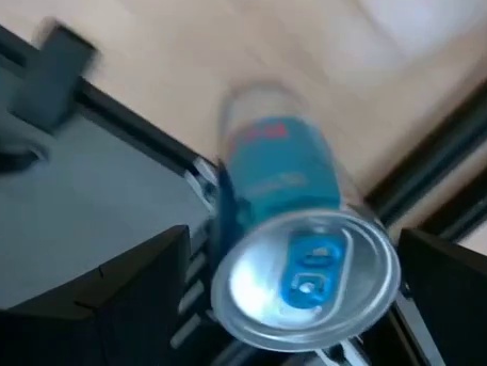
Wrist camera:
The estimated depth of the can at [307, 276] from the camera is 10 centimeters.
